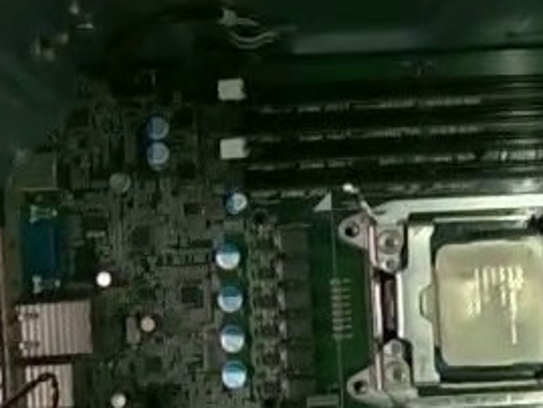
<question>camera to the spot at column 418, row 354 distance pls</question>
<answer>That's 28.1 centimeters.</answer>
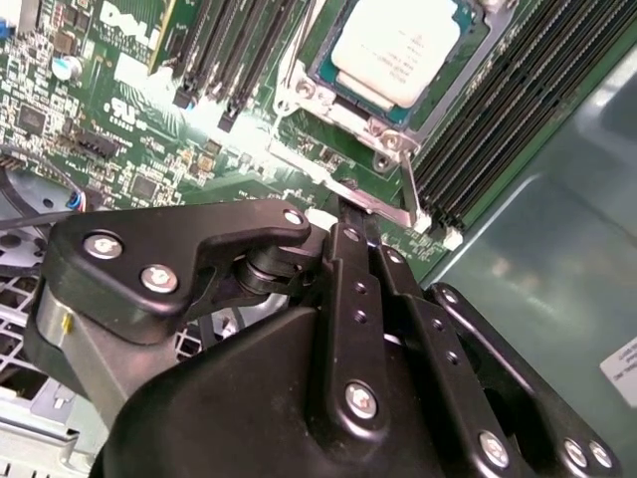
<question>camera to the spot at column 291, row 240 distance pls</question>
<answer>That's 11.2 centimeters.</answer>
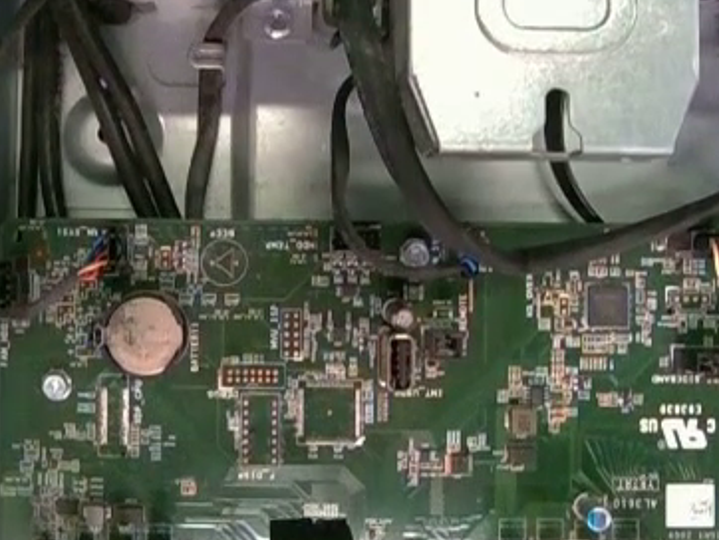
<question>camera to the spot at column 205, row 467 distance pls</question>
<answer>That's 20.8 centimeters.</answer>
